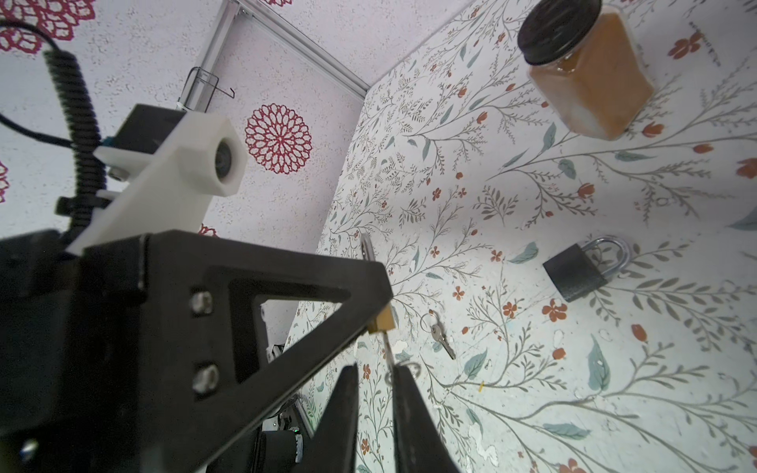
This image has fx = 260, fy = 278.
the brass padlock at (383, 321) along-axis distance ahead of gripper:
0.6 in
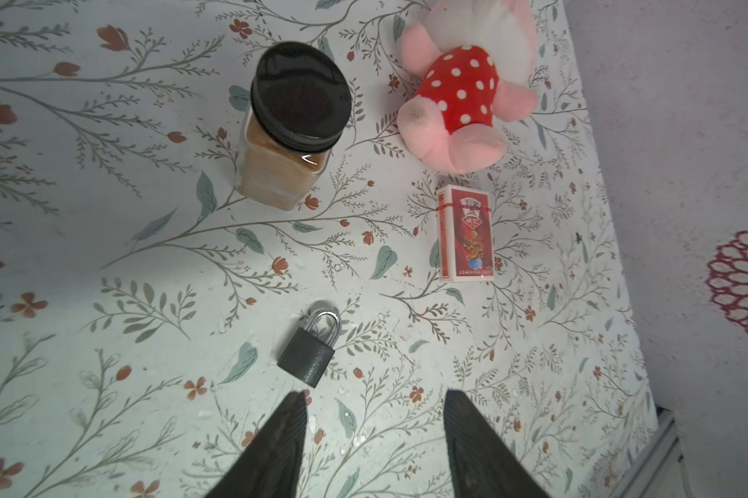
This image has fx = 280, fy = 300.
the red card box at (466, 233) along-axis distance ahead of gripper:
7.5 in
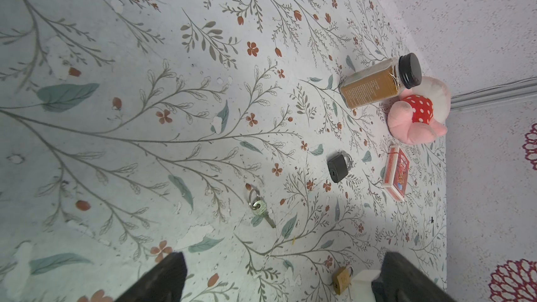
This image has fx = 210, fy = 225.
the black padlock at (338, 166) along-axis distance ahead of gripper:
7.7 in
